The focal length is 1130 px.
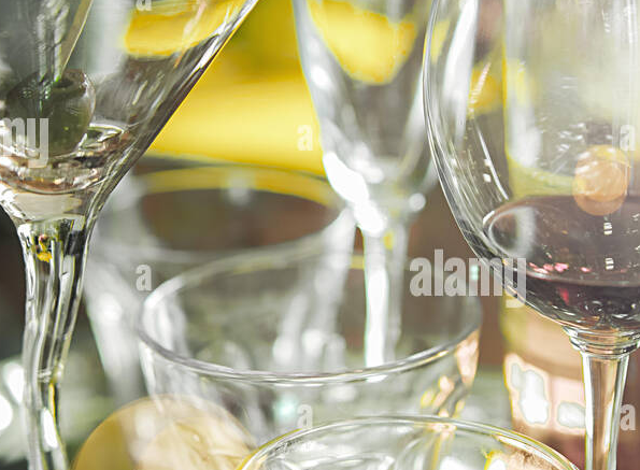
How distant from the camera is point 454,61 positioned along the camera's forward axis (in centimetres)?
28

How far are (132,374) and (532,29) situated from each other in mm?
282

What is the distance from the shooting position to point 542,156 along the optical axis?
0.93 feet

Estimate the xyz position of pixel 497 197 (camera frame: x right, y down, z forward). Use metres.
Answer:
(0.05, -0.01, 0.29)

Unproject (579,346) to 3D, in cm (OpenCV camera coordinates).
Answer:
(7, 3, 30)

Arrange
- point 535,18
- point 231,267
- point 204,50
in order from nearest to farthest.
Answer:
point 535,18 < point 204,50 < point 231,267

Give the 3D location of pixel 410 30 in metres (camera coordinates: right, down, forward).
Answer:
(0.04, -0.08, 0.44)

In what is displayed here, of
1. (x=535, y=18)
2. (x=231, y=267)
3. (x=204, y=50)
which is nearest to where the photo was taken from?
(x=535, y=18)

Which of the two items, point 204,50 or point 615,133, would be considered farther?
point 204,50

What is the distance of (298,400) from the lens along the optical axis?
31 cm

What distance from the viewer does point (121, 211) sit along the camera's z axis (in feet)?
1.78

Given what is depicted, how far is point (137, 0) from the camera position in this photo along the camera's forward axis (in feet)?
0.98

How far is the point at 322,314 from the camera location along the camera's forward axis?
0.41 metres

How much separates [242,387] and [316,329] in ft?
0.35

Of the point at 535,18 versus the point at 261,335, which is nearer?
the point at 535,18

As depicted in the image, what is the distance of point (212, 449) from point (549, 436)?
0.39 ft

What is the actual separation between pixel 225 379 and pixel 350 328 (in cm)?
10

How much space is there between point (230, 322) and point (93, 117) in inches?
4.3

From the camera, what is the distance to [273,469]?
0.28 m

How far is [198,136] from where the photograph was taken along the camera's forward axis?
0.79 metres

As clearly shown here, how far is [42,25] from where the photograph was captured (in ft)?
0.97
